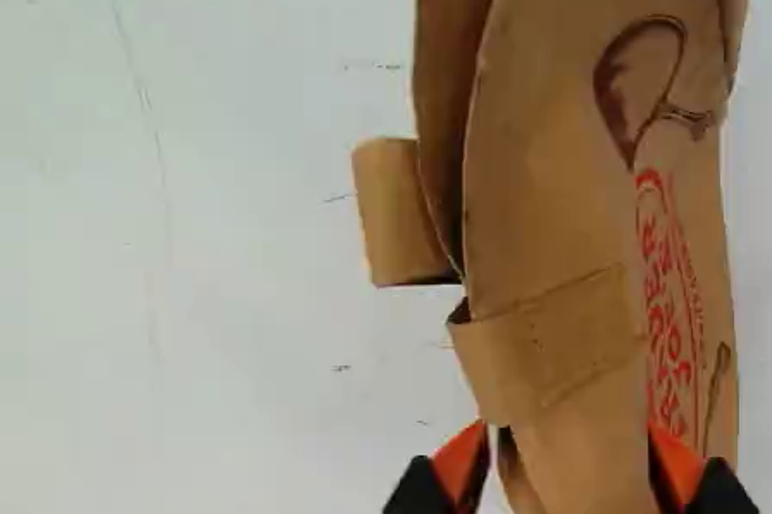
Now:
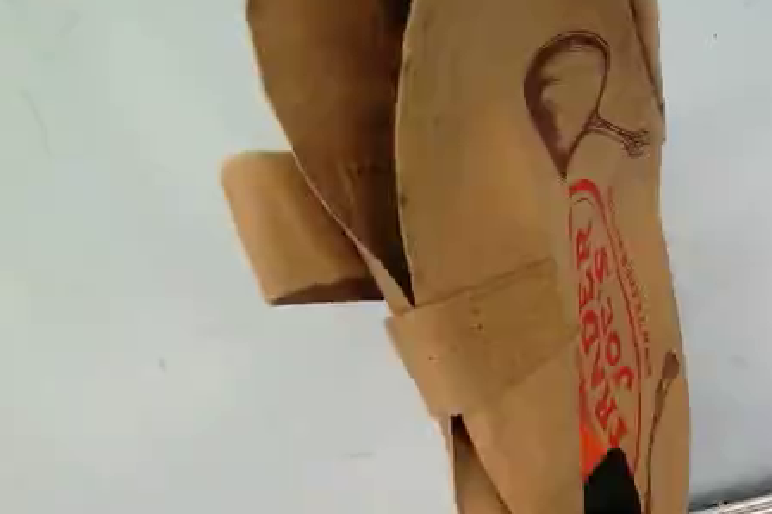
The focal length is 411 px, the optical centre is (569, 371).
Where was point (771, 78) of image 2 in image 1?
[764, 138]
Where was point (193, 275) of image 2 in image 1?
[138, 495]
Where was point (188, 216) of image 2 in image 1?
[117, 437]
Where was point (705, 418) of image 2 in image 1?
out of view
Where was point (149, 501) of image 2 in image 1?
out of view
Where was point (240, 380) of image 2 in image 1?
out of view
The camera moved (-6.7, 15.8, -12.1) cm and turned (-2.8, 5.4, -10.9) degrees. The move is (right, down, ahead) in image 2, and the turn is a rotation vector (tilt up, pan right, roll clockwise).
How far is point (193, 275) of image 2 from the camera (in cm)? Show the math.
In image 1: (138, 495)
Lens distortion: too large to triangulate
Depth ≈ 56.7 cm
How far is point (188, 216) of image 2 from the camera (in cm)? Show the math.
In image 1: (117, 437)
Lens distortion: too large to triangulate
Depth ≈ 53.8 cm
